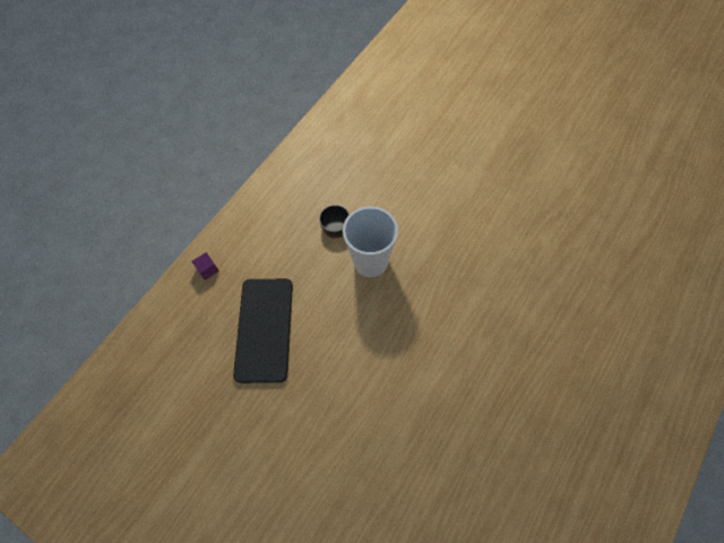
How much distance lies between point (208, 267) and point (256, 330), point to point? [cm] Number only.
11.9
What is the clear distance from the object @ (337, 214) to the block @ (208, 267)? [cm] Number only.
16.5
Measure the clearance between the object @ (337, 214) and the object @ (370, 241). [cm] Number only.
3.0
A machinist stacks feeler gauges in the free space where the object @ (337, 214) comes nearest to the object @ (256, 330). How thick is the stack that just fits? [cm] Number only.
9.1
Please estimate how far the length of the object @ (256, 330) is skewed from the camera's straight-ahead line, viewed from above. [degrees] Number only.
2
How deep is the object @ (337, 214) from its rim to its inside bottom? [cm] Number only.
2.3
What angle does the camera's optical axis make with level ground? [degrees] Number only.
65
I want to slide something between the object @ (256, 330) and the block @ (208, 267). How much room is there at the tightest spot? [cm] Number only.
4.5
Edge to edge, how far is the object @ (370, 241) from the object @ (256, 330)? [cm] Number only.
9.4
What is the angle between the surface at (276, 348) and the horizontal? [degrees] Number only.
0
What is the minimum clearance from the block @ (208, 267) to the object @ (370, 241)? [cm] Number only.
19.8
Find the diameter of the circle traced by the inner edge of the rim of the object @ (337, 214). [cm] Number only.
4.5
